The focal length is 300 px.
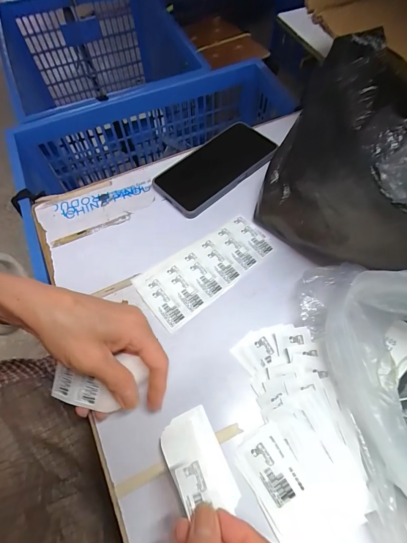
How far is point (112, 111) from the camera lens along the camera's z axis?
0.926 metres

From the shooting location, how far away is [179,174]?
41.0 cm

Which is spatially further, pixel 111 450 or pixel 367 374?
pixel 111 450

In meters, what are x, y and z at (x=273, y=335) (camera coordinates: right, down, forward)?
(0.069, 0.063, 0.297)

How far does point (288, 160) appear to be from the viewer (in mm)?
322

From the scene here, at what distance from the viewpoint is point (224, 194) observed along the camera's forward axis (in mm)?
385

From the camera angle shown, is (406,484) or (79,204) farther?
(79,204)

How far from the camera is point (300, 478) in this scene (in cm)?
23.9

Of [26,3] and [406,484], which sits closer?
[406,484]

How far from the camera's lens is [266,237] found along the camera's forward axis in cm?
35.3

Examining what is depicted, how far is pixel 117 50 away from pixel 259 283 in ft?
5.332

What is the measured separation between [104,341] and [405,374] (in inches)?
10.16

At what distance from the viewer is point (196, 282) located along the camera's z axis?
330 mm

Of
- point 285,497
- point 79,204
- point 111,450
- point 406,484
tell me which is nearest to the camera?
point 406,484

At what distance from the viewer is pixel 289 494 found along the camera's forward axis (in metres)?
0.235

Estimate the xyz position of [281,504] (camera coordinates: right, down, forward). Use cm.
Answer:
(6.0, 18.1, 23.4)

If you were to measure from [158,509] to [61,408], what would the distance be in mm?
145

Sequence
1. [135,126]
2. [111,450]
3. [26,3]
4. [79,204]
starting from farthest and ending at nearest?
[26,3] > [135,126] > [79,204] > [111,450]

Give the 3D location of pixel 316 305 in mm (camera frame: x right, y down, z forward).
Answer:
(108, 32, 290)

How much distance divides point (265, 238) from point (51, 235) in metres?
0.254

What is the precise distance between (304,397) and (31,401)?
279 millimetres

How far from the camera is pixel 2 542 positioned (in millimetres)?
230

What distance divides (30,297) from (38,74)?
5.573 feet
